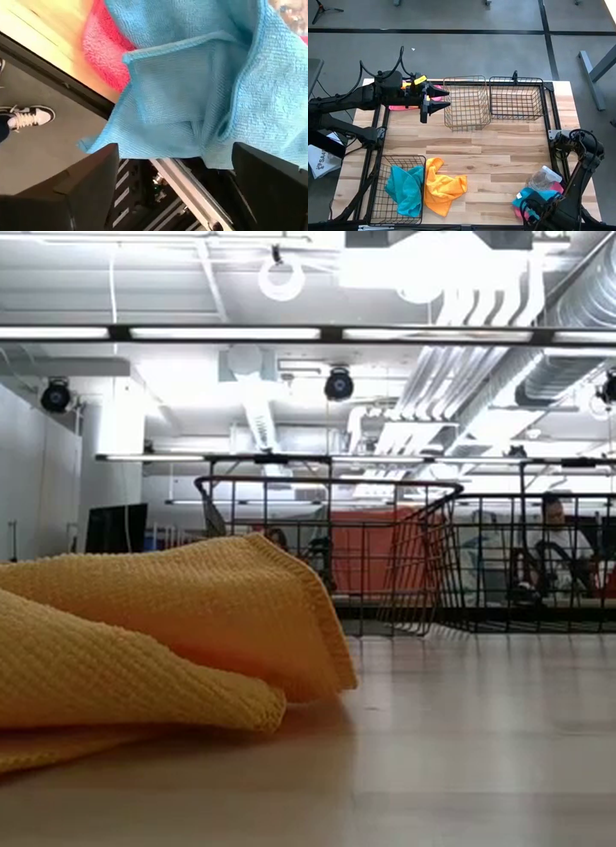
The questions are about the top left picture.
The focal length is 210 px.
Q: Estimate the vertical offset, in the tool frame, from the end-effector axis to the pink towel at (100, 45).
A: Estimate: 1.9 inches up.
Q: Vertical offset of the turquoise towel at (206, 83) w.r.t. gripper axis, end-effector frame.
A: Offset is 0.7 inches up.
Q: Relative to my gripper, is the turquoise towel at (206, 83) on the left or the right?
A: Confirmed: right.
Q: Align with the pink towel at (100, 45): left or right?
A: Left, judging by the image.
Q: distance from camera to the pink towel at (100, 45)?
A: Approximately 7.7 inches.
Q: How far forward must the end effector still travel before its fingertips draw level with the turquoise towel at (206, 83)?
A: Around 3.3 inches to go.
